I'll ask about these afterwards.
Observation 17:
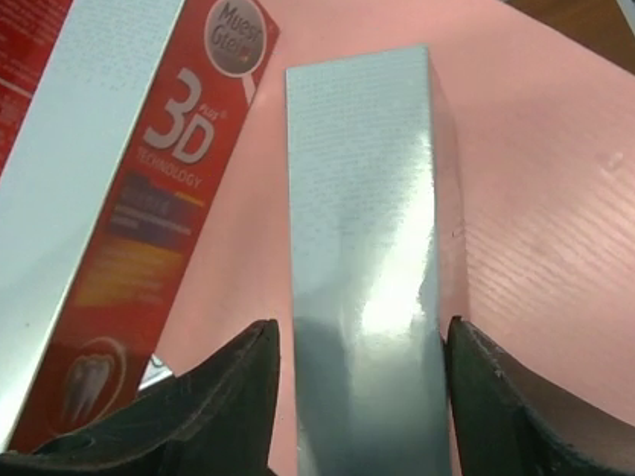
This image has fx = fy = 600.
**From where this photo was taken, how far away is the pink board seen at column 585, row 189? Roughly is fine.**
0.19 meters

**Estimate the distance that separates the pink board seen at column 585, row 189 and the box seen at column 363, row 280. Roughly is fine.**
0.09 meters

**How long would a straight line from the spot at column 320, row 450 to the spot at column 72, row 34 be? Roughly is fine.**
0.15 meters

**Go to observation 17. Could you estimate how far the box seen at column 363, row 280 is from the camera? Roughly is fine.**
0.15 meters

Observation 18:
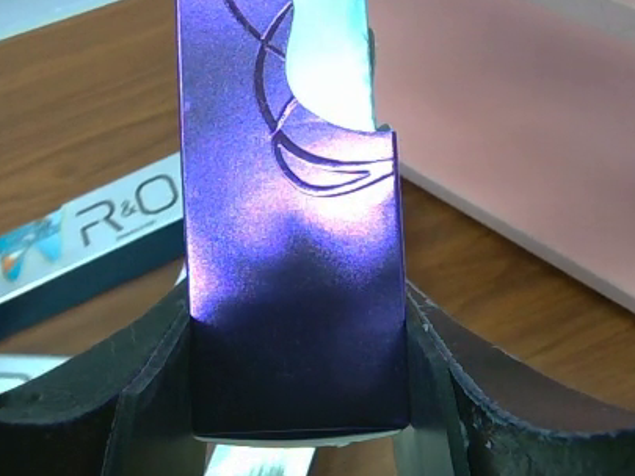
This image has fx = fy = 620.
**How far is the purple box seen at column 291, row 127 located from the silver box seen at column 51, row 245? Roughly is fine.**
0.28 meters

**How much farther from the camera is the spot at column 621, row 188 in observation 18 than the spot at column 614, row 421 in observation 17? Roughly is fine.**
0.27 meters

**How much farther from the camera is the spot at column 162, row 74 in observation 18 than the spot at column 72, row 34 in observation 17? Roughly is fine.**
0.27 meters

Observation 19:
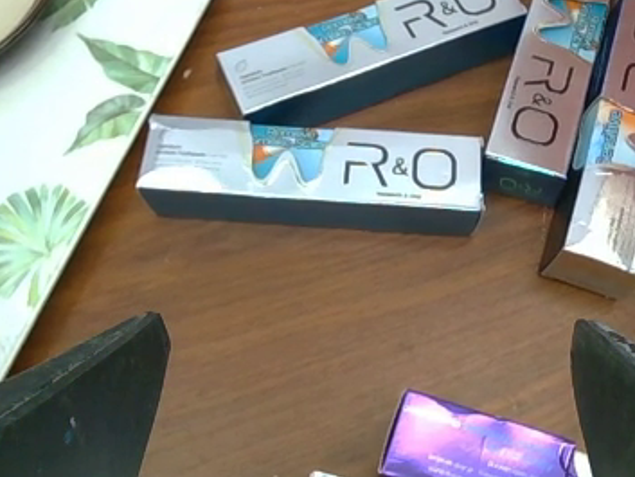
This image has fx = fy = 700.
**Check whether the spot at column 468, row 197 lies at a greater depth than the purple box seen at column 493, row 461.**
yes

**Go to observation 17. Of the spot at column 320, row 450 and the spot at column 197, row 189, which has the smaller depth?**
the spot at column 320, row 450

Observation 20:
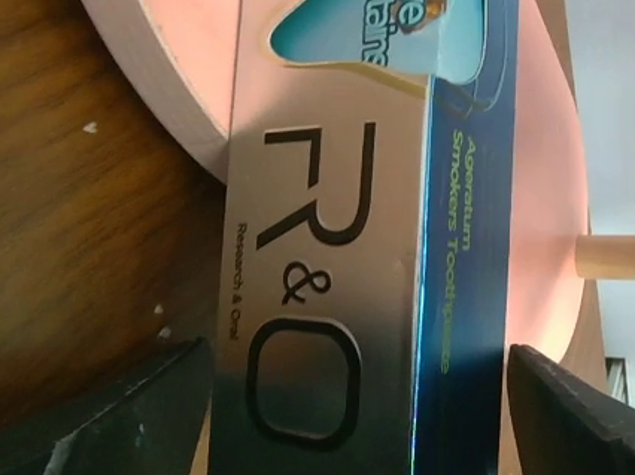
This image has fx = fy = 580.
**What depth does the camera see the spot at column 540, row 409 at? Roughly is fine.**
0.11 meters

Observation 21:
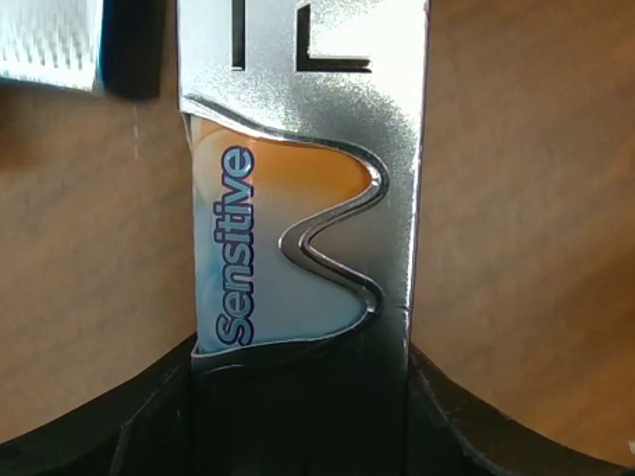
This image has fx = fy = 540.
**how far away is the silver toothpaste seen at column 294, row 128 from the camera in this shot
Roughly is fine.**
0.11 meters

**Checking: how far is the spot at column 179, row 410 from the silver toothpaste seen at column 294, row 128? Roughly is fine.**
0.06 meters

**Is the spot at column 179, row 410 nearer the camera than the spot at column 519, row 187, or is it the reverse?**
the spot at column 179, row 410

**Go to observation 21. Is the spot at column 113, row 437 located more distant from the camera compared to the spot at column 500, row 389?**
no

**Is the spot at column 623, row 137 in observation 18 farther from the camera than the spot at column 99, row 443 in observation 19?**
yes

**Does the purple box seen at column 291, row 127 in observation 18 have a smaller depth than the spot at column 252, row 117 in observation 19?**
yes

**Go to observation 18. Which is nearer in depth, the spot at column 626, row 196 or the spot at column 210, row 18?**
the spot at column 210, row 18

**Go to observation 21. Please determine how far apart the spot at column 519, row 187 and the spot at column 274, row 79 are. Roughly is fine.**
0.08 meters

